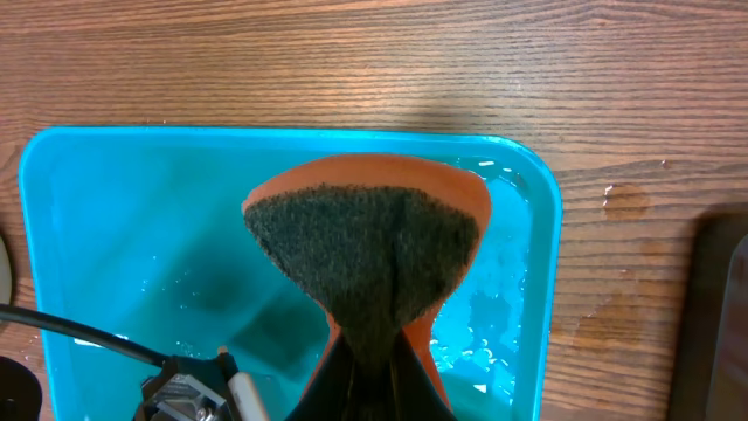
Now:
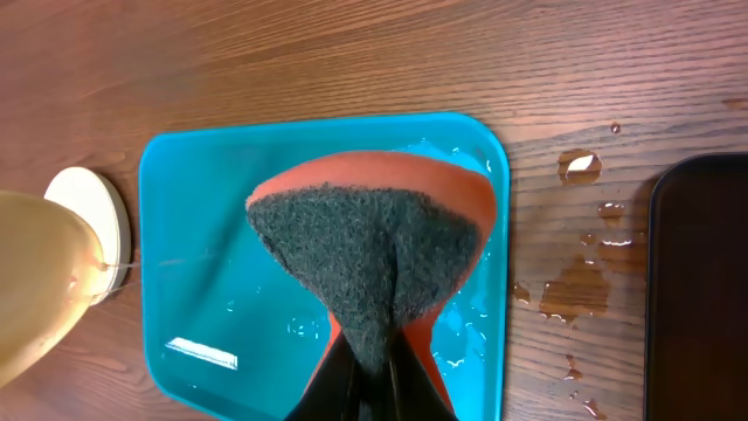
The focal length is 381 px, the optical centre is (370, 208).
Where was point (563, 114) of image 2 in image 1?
[615, 144]
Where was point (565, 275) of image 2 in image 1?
[600, 310]
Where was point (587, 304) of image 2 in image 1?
[620, 338]
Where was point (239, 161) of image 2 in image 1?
[187, 170]
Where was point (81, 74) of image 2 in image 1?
out of view
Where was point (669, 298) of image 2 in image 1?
[700, 333]
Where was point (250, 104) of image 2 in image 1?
[201, 93]
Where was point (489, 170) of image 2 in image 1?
[529, 198]
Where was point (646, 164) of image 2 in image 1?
[693, 203]
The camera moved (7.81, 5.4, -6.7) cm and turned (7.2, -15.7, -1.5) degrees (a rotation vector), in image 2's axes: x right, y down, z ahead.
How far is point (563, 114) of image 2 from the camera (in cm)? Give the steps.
Match in image 1: (615, 144)
Lens distortion: small
Corrected for the turn = (615, 144) rotated by (-7.2, 15.7, 1.5) degrees = (796, 192)
Shift in x = 796 - 563 = 233 px
Pixels from centre = 796 - 370 = 426 px
Depth = (focal length * move right - pixels from centre * move ahead) / shift = (381 * 7.81 - 426 * (-6.7)) / 233 = (2975.61 - (-2854.2)) / 233 = 5829.81 / 233 = 25.0 cm
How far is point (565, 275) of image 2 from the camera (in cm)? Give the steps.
Match in image 1: (600, 310)
Lens distortion: small
Corrected for the turn = (600, 310) rotated by (-7.2, 15.7, 1.5) degrees = (791, 408)
Shift in x = 791 - 565 = 226 px
Pixels from centre = 791 - 370 = 421 px
Depth = (focal length * move right - pixels from centre * move ahead) / shift = (381 * 7.81 - 421 * (-6.7)) / 226 = (2975.61 - (-2820.7)) / 226 = 5796.31 / 226 = 25.6 cm
